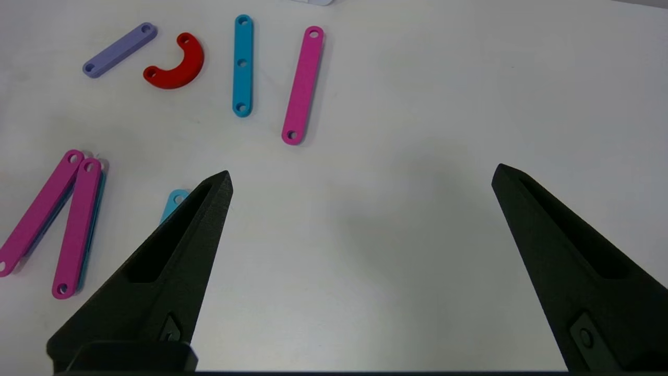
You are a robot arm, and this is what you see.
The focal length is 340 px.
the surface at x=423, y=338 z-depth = 280 millimetres
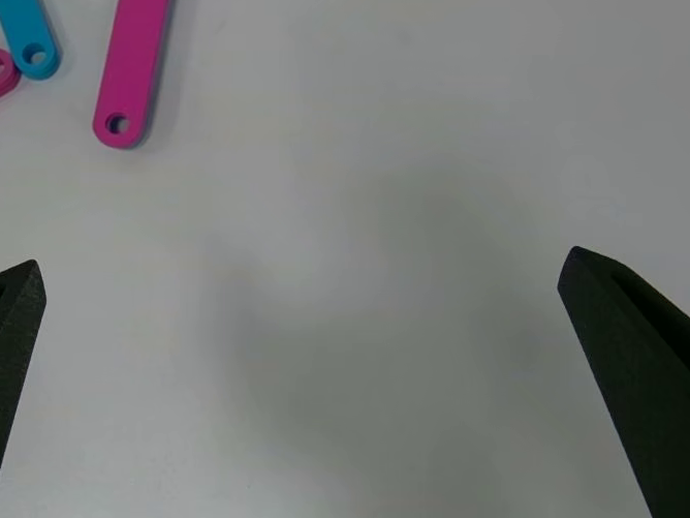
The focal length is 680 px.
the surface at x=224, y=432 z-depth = 246 millimetres
